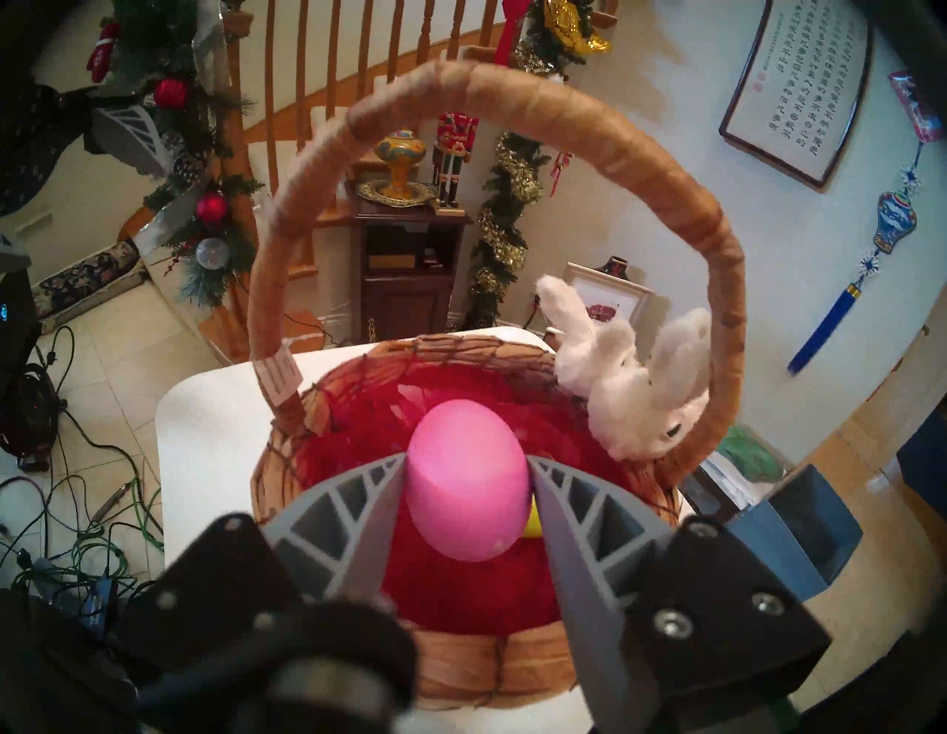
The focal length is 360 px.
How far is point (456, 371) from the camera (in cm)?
26.9
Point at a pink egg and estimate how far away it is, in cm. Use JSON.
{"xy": [468, 475], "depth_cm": 10.2}
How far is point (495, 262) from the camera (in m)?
1.24
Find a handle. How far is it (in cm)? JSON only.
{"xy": [544, 110], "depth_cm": 8.0}
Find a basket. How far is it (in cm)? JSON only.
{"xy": [521, 669], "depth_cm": 12.1}
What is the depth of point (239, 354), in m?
1.17
